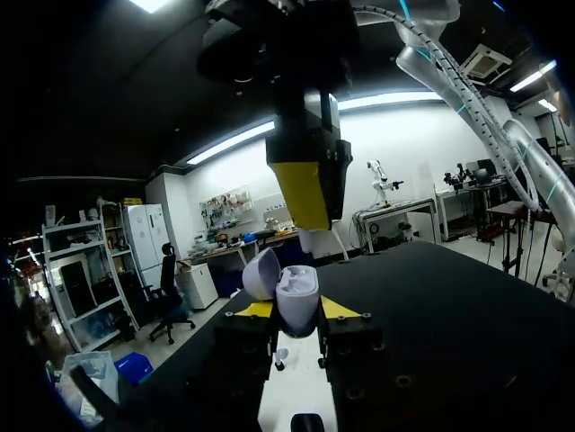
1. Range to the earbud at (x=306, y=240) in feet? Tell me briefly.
The camera is 0.4 feet from the earbud at (x=306, y=240).
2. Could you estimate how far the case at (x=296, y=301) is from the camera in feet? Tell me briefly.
About 0.3 feet from the camera.
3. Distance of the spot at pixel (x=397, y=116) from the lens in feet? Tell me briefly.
Somewhere near 8.9 feet.
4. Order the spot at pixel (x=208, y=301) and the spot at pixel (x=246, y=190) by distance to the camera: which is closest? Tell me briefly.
The spot at pixel (x=208, y=301), it seems.
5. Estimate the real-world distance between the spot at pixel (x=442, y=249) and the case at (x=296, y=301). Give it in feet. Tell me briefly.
The distance is about 1.8 feet.
